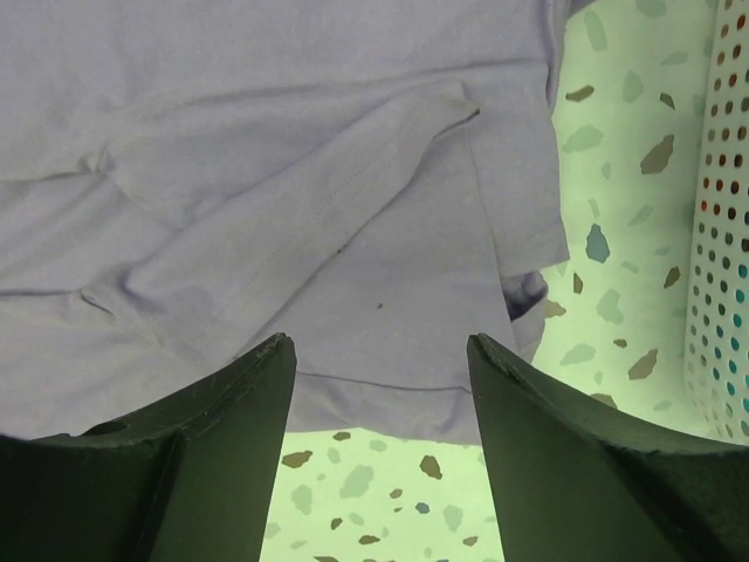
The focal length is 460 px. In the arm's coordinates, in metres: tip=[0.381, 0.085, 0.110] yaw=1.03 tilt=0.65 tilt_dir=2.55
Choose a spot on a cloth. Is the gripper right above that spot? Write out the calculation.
Cloth: at (229, 172)
Where the gripper would land: (374, 278)
Offset right in the picture ≈ -0.071 m
Offset up in the picture ≈ 0.056 m
Picture right, in the arm's axes = (cos(yaw), sin(yaw)) = (cos(1.03), sin(1.03)) = (0.515, 0.857)
Picture up, in the arm's axes = (-sin(yaw), cos(yaw)) = (-0.857, 0.515)
Move = offset right * picture right + offset up * picture up = -0.071 * (0.515, 0.857) + 0.056 * (-0.857, 0.515) = (-0.085, -0.032) m
New position = tip + move = (0.381, 0.085) + (-0.085, -0.032) = (0.296, 0.053) m
Length of the move = sqrt((-0.085)^2 + (-0.032)^2) = 0.091 m
Lined up (within 0.02 m)? 0.091 >= 0.02, so no
